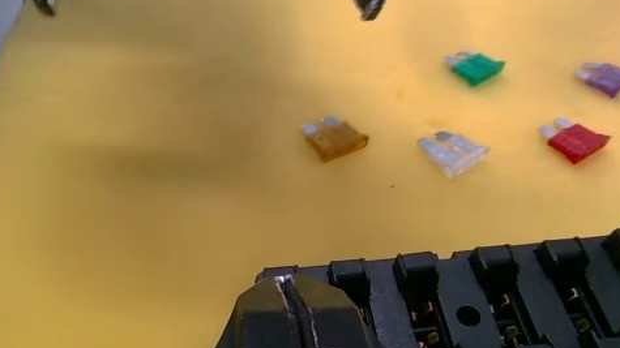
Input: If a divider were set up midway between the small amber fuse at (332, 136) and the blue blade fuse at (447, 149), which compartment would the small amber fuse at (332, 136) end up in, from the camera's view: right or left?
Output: Left.
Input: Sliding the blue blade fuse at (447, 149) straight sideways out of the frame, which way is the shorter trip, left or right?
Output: Right.
